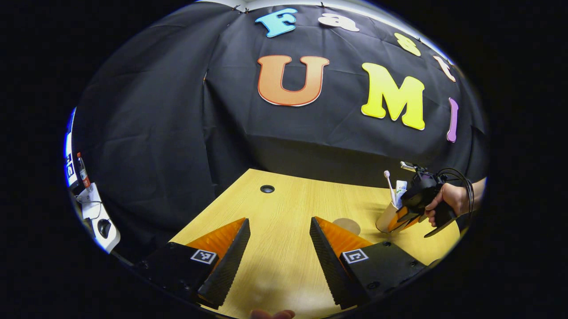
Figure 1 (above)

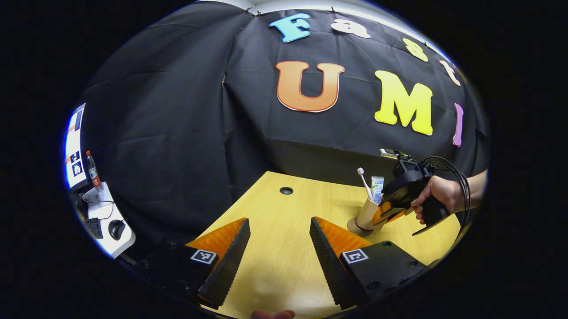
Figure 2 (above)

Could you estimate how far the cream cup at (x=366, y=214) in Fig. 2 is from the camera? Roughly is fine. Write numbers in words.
Thirty centimetres.
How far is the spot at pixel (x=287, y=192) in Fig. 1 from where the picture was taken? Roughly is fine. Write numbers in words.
Forty-seven centimetres.
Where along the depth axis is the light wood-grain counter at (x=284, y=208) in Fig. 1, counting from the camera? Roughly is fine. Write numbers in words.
Thirty-nine centimetres.
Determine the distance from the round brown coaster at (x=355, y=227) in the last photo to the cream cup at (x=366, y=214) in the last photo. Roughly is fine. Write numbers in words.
Six centimetres.
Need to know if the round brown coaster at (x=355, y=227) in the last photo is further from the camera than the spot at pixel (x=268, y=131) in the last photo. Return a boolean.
False
